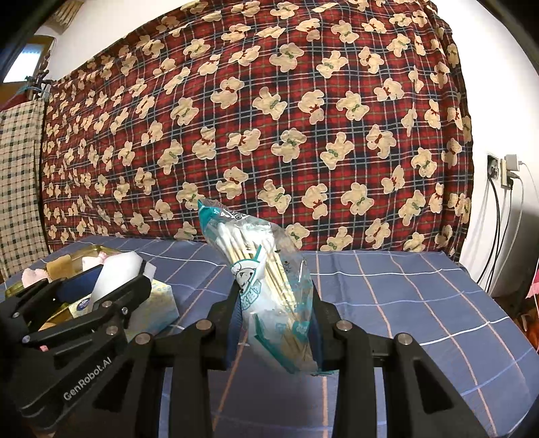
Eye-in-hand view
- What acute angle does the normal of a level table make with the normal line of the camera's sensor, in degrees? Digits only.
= 76
